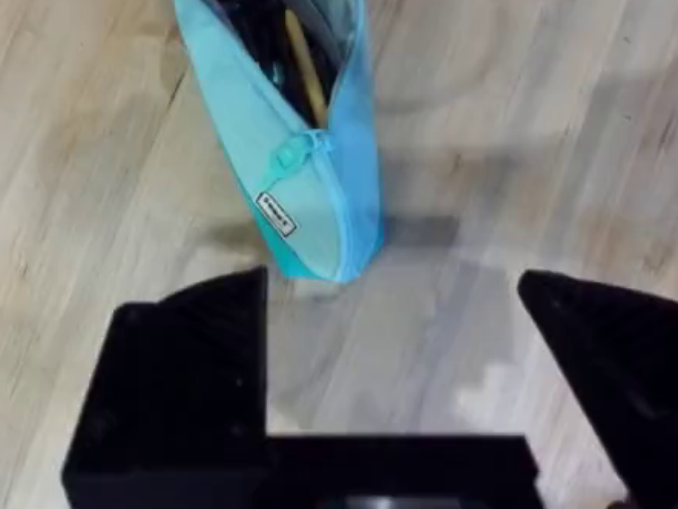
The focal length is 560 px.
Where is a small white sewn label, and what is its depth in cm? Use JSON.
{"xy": [275, 215], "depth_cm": 35.6}
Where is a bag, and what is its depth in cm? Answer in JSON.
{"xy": [306, 169], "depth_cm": 31.7}
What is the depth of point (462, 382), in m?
0.38
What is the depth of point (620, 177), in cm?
38.4
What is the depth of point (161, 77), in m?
0.42
